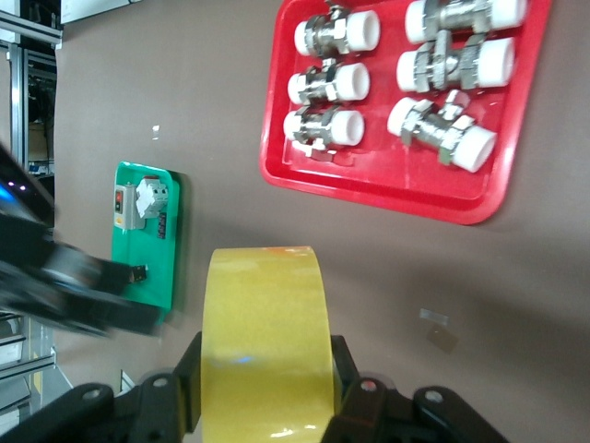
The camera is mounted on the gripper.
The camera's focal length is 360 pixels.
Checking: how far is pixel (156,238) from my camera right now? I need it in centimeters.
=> 79.7 cm.
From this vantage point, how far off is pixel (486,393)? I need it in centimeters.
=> 37.1 cm.
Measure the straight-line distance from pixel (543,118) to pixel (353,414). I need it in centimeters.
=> 34.6 cm.
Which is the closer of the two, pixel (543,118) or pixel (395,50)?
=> Pixel (543,118).
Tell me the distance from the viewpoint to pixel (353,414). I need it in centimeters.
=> 9.9 cm.
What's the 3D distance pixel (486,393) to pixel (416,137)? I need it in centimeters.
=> 27.7 cm.
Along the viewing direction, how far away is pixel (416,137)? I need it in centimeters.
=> 36.3 cm.
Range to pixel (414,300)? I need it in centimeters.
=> 41.8 cm.
